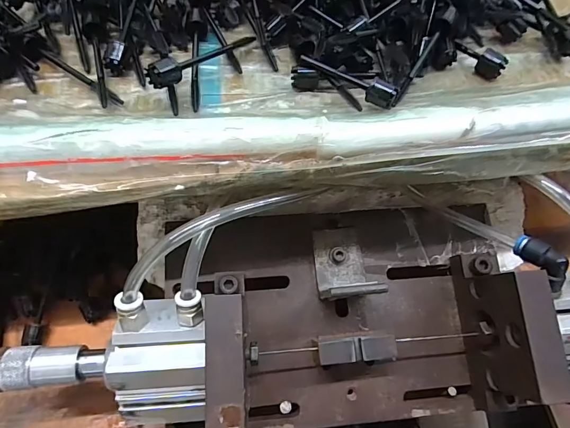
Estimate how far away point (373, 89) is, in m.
0.221
